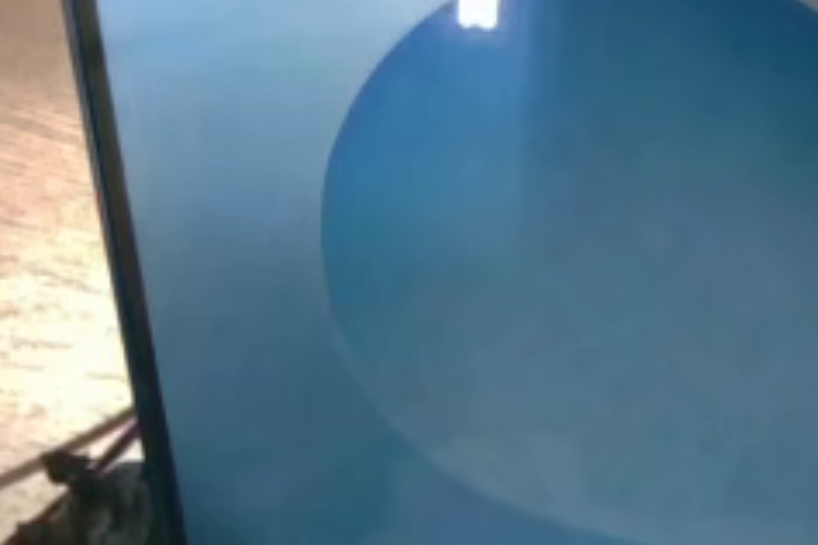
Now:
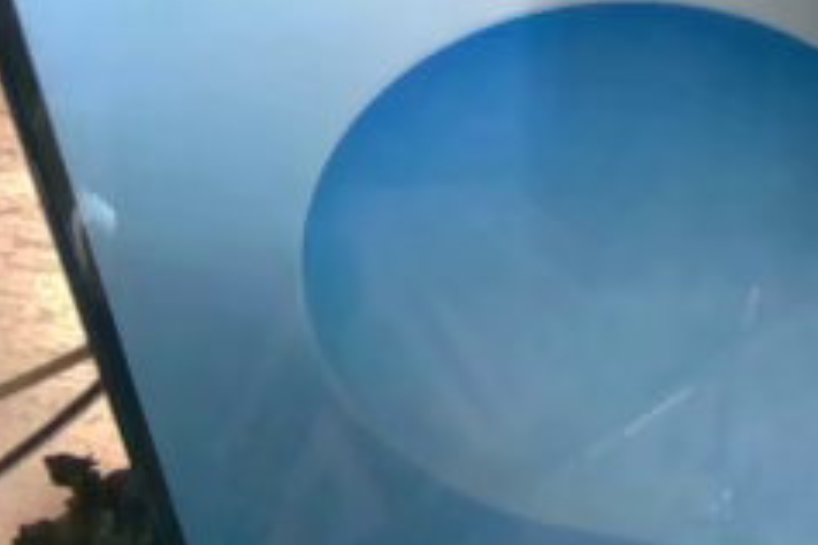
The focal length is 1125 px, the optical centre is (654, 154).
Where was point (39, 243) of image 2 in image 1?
[37, 341]
